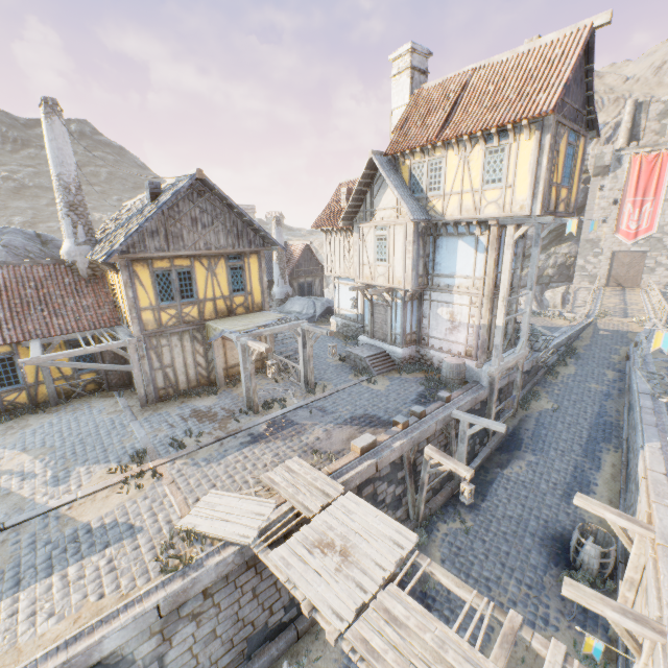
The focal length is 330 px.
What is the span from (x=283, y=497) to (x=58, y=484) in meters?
6.49

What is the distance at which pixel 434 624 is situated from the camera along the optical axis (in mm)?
5523

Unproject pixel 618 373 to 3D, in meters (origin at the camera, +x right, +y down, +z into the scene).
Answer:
(15.90, 2.19, 18.67)

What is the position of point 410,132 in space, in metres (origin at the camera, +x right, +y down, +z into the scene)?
(3.35, -8.81, 14.57)

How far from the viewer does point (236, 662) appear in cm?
750

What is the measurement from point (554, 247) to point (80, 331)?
47.8m

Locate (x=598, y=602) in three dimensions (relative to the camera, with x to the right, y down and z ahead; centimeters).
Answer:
(467, 474, 589)

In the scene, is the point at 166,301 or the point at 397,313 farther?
the point at 397,313

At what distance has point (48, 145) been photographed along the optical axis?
13891mm

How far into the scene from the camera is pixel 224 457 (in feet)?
33.8

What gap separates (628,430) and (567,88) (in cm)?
1338

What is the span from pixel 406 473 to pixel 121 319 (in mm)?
13274

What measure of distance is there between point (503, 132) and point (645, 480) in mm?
11523

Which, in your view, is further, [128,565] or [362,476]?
[362,476]

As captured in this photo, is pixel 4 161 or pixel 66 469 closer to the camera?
pixel 66 469

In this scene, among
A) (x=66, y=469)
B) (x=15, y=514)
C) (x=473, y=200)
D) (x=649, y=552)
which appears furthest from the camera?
(x=473, y=200)

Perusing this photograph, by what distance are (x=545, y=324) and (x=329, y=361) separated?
54.7 feet

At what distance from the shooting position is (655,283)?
35500 millimetres

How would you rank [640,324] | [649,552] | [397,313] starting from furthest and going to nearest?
1. [640,324]
2. [397,313]
3. [649,552]

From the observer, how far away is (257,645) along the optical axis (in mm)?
7828

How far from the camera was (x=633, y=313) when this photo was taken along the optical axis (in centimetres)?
2573

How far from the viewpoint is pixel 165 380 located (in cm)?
1390

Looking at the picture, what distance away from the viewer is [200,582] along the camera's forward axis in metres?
6.71
